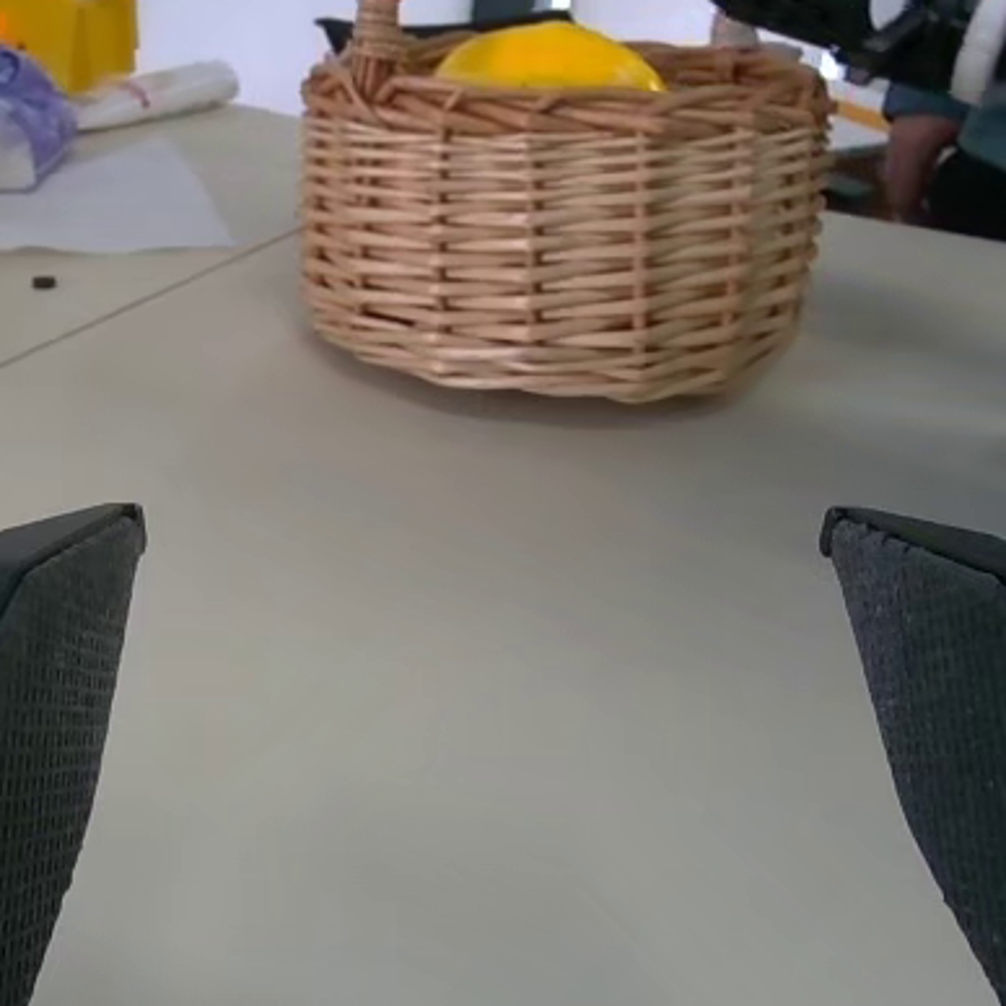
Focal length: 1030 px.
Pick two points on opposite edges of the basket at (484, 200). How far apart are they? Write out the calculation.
Actual size: about 18.4 cm
Edge pixels: (305, 176), (816, 246)
Apparent size = sqrt((816 - 305)^2 + (246 - 176)^2) = 516 px
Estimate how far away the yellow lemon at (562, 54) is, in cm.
37.5
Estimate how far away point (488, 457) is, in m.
0.331
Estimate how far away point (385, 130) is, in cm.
33.5
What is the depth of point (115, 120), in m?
0.712
